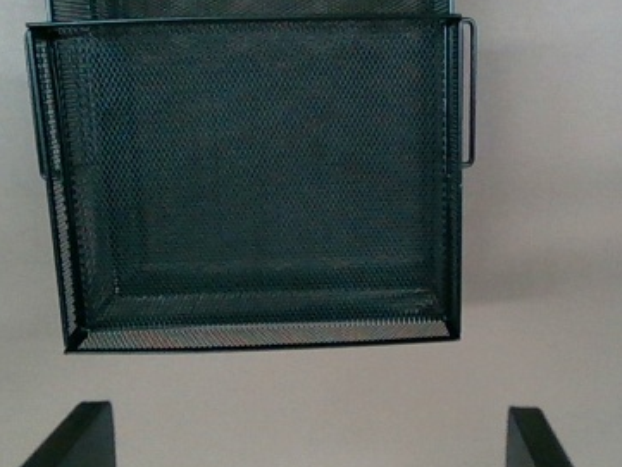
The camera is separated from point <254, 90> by 0.53 m.
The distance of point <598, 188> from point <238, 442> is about 0.38 m.
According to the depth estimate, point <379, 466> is 0.61 m from the camera.
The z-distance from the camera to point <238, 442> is 0.61 m.
